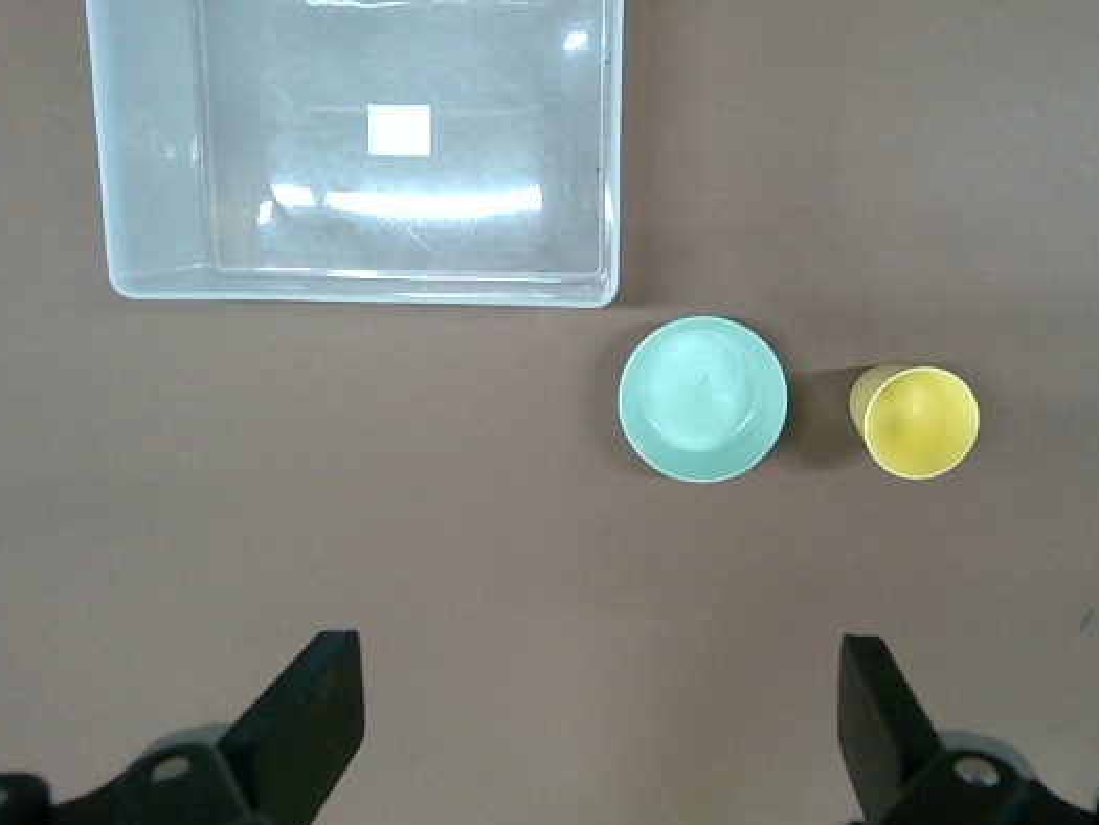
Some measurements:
### how far away is the white label at 396,126 from the cup at 917,415
Estimated: 428 mm.

### Does the pale mint-green round bowl at 702,398 measure wider than 250 mm across?
no

### Set the gripper width for the cup at 917,415: how wide is it?
82 mm

